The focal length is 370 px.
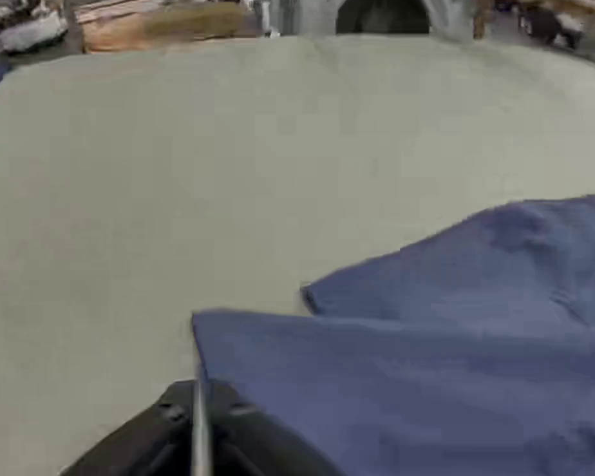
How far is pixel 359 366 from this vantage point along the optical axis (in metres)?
0.190

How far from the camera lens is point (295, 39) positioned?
2.241ft

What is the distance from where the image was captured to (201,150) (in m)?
0.374

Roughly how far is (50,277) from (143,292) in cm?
8.3

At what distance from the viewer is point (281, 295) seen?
256 millimetres

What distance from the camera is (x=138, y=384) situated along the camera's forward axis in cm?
19.8

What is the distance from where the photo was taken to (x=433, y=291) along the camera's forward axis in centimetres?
23.2

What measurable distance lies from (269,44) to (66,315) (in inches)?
24.75

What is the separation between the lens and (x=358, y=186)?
1.133 feet

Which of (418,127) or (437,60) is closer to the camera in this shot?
(418,127)

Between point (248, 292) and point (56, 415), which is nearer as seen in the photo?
point (56, 415)

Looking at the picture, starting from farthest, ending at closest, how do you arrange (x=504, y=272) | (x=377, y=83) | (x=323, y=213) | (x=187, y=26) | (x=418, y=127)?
(x=187, y=26) → (x=377, y=83) → (x=418, y=127) → (x=323, y=213) → (x=504, y=272)

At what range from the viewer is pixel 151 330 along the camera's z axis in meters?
0.225

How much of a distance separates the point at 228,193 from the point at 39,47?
3.587 meters

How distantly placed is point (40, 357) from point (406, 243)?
0.288 meters

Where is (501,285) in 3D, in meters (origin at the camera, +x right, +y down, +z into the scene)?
(0.146, 0.033, 0.239)

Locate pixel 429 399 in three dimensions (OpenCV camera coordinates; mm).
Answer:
(73, 83, 179)

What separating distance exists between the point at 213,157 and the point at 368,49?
458 millimetres

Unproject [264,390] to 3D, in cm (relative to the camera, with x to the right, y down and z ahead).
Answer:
(-1.3, 7.7, 17.6)

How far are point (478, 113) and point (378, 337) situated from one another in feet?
1.368

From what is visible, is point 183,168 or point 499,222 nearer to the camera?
point 499,222

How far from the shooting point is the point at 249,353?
0.627ft

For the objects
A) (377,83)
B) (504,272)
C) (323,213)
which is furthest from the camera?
(377,83)
